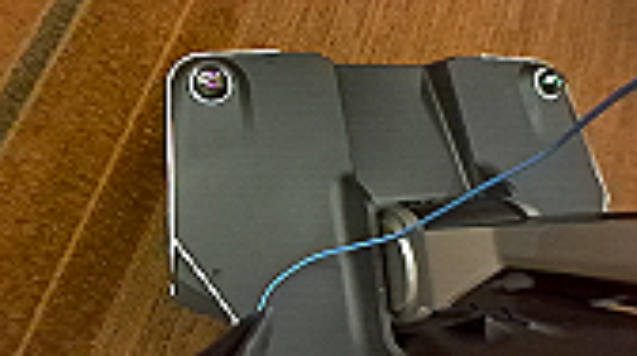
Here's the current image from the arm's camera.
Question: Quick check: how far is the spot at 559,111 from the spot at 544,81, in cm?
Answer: approx. 5.6 centimeters

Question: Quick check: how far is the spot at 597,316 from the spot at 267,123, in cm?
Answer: approx. 37.3 centimeters

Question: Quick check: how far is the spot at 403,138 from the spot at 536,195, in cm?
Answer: approx. 21.7 centimeters

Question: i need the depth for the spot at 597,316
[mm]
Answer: approx. 229 millimeters

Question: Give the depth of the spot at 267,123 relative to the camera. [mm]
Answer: approx. 449 millimeters

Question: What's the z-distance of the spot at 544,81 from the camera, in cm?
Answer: approx. 57.4 centimeters

